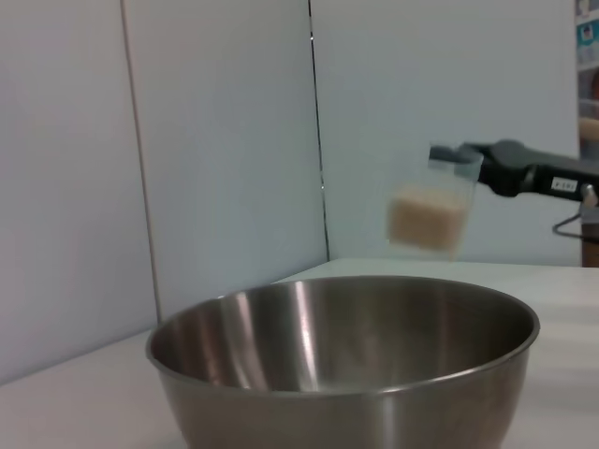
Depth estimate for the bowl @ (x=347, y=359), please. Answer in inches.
Depth: 17.0 inches.
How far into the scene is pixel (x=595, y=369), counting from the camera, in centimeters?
Close to 44.9 centimeters.
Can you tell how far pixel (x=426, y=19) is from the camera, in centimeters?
85.9 centimeters.
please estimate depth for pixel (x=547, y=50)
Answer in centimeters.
Approximately 79.1 centimeters.
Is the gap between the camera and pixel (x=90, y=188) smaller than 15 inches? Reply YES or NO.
NO.
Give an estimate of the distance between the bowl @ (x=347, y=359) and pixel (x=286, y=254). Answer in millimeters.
Just about 475 millimeters.
